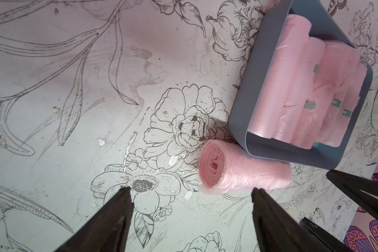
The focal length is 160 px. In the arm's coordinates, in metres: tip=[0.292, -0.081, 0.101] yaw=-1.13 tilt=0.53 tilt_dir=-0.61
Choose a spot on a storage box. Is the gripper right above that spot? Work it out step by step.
Storage box: at (249, 106)
Where the gripper would land: (156, 140)
Offset right in the picture ≈ 0.099 m
Offset up in the picture ≈ 0.033 m
Picture right, in the arm's axes = (cos(yaw), sin(yaw)) = (cos(-1.13), sin(-1.13)) = (0.427, -0.904)
Picture up, in the arm's axes = (-sin(yaw), cos(yaw)) = (0.904, 0.427)
Move = offset right × picture right + offset up × picture up = 0.099 × (0.427, -0.904) + 0.033 × (0.904, 0.427) = (0.072, -0.075) m
Goal = tip + move = (0.292, -0.081) + (0.072, -0.075) = (0.364, -0.156) m
Distance to move = √(0.072² + (-0.075)²) = 0.104 m
Lined up (within 0.02 m)? 0.104 ≥ 0.02, so no
